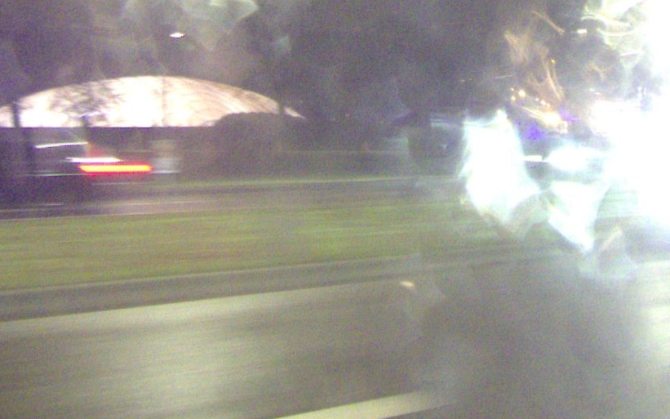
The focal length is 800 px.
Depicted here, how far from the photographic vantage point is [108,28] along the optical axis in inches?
835

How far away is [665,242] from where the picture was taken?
384 inches

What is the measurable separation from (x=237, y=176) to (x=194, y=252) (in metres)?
15.2

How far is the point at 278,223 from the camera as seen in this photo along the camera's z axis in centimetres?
971

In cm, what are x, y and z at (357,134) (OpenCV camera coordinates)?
(223, -677, 7464)

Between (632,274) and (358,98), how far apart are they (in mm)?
69404

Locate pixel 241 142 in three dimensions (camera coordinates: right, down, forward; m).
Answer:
(-3.60, -2.50, 31.10)

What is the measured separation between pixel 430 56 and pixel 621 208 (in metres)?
63.7

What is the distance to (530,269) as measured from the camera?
8215 mm

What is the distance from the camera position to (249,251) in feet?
25.5

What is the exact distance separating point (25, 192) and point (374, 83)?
64.4 meters

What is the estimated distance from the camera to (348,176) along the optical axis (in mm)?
24205

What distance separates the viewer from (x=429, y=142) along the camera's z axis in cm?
3636

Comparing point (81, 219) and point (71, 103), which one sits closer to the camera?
point (81, 219)

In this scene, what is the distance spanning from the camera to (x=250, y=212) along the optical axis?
1070 cm

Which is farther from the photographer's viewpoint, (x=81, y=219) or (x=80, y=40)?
(x=80, y=40)

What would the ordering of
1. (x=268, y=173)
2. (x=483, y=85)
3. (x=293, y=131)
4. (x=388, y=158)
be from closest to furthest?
(x=268, y=173)
(x=388, y=158)
(x=483, y=85)
(x=293, y=131)

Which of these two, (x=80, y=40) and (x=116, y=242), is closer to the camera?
(x=116, y=242)

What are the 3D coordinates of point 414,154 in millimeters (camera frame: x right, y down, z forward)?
(3541, -2346, 35622)

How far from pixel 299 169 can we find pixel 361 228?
58.3 ft

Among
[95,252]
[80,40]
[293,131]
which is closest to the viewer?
[95,252]

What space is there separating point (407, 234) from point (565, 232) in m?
1.97

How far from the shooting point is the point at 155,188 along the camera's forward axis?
15595mm
